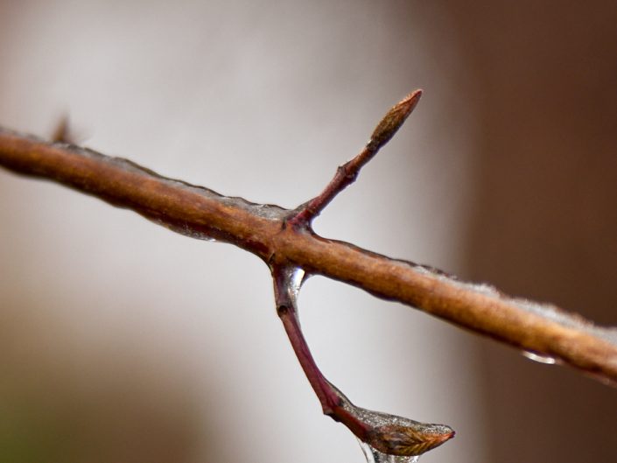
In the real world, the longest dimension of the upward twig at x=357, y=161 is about 0.8 inches.
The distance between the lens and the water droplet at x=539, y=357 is 3.5 inches.
